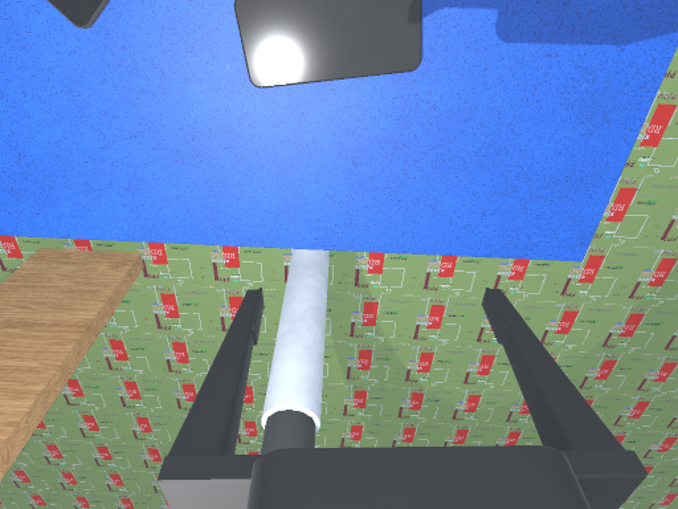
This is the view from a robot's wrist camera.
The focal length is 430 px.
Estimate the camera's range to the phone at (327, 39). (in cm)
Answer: 36.4
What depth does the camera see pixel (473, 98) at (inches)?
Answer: 15.7
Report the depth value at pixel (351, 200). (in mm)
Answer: 458
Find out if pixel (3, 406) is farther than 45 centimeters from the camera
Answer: yes
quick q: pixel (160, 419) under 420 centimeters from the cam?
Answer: yes
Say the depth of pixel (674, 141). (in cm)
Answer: 124.1
